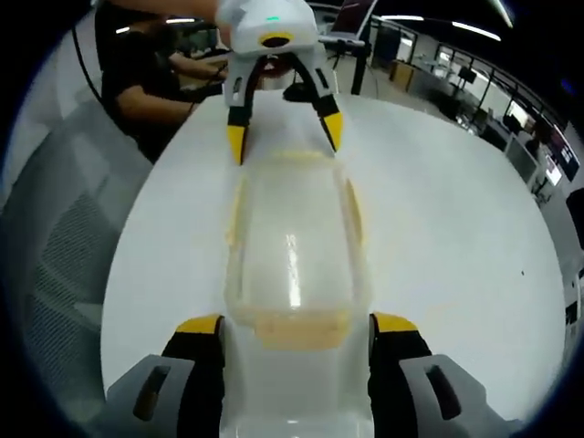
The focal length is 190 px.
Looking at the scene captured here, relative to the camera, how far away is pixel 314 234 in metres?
0.169

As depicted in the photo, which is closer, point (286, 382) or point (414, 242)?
point (286, 382)

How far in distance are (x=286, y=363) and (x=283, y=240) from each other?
0.100 m

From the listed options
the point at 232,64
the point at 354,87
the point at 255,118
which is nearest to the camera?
the point at 232,64

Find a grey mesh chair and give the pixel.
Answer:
[55,265]

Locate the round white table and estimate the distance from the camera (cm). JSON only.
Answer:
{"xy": [456, 237], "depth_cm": 17.4}

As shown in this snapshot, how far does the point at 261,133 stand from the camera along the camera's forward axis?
0.260 meters

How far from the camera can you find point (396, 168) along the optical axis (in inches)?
9.14

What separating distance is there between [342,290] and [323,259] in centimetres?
3.0

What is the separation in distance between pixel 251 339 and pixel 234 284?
46mm

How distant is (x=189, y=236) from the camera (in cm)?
16.3

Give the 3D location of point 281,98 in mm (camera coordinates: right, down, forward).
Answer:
(-30, -275, 353)

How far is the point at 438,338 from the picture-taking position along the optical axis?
114 mm

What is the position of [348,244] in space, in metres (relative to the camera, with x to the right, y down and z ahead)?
(0.046, 0.017, 0.165)

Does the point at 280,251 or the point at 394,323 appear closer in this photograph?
the point at 394,323

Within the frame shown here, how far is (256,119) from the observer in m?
0.290

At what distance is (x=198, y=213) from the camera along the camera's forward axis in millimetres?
178

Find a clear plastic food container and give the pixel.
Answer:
[292, 251]

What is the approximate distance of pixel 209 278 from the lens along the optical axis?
142mm

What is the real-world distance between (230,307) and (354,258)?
0.356ft
